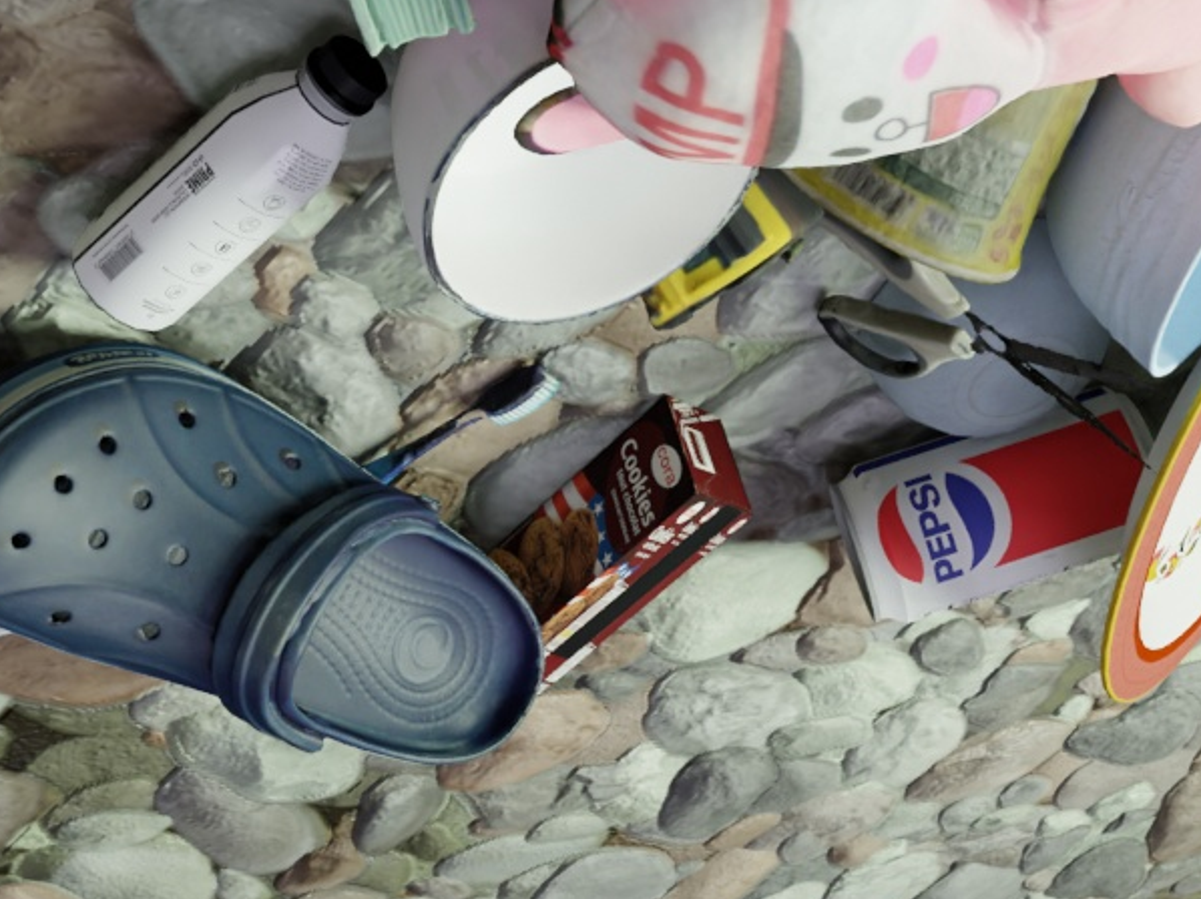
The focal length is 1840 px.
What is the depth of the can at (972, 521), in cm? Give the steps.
Edges: (843, 538), (1150, 440)
Physical size ≈ 13.8 cm
Apparent size = sqrt((1150 - 843)^2 + (538 - 440)^2) = 322 px
Distance from the camera = focal length * physical size / apparent size = 1840 * 13.8 / 322 = 78.9 cm
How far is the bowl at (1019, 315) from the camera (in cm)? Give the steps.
Edges: (877, 386), (1081, 302)
Physical size ≈ 8.8 cm
Apparent size = sqrt((1081 - 877)^2 + (386 - 302)^2) = 221 px
Distance from the camera = focal length * physical size / apparent size = 1840 * 8.8 / 221 = 73.3 cm
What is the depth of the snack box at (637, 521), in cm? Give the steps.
Edges: (531, 605), (728, 438)
Physical size ≈ 10.5 cm
Apparent size = sqrt((728 - 531)^2 + (605 - 438)^2) = 258 px
Distance from the camera = focal length * physical size / apparent size = 1840 * 10.5 / 258 = 74.9 cm
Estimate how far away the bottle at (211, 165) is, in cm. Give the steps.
Edges: (98, 306), (371, 53)
Physical size ≈ 11.6 cm
Apparent size = sqrt((371 - 98)^2 + (306 - 53)^2) = 372 px
Distance from the camera = focal length * physical size / apparent size = 1840 * 11.6 / 372 = 57.4 cm
